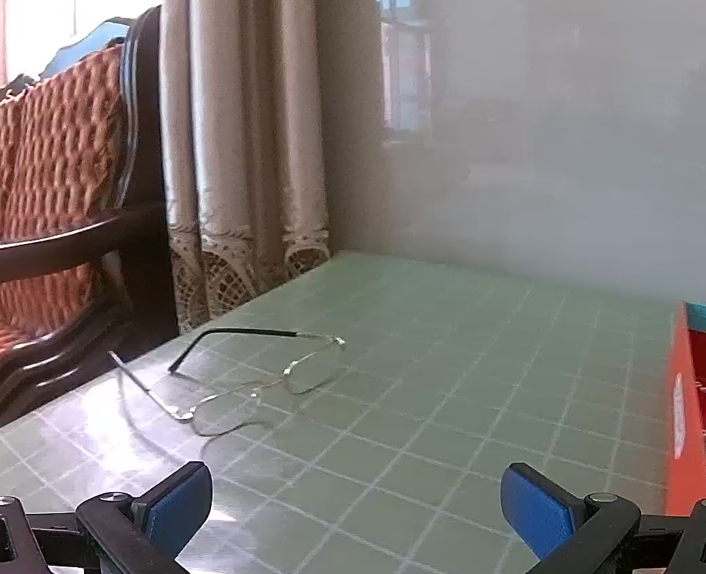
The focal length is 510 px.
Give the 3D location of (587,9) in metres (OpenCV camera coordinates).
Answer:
(0.252, -0.313, 0.459)

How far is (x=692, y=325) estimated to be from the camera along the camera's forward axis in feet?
1.050

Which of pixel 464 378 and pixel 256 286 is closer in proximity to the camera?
pixel 464 378

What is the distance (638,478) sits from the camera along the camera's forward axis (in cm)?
23.3

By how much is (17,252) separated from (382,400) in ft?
1.579

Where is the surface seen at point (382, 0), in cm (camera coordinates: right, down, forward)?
(3.6, -37.1, 58.4)

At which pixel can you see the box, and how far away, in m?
(689, 422), 0.197 m

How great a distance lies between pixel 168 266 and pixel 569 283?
0.550 meters

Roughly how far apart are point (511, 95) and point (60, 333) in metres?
0.676

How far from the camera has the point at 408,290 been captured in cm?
51.8

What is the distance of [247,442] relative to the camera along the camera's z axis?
0.281 meters

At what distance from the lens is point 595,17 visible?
45.7 centimetres

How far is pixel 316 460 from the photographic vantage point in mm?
265

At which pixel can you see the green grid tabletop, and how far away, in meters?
(428,406), 0.312 meters

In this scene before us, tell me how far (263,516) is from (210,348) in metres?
0.198

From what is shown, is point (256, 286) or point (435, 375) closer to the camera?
point (435, 375)

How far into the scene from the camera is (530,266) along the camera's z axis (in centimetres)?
57.9

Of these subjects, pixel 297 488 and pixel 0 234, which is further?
pixel 0 234

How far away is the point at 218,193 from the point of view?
61.0 cm

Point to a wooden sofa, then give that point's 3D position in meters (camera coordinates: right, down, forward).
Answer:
(5, 256), at (-0.411, -0.048, 0.504)
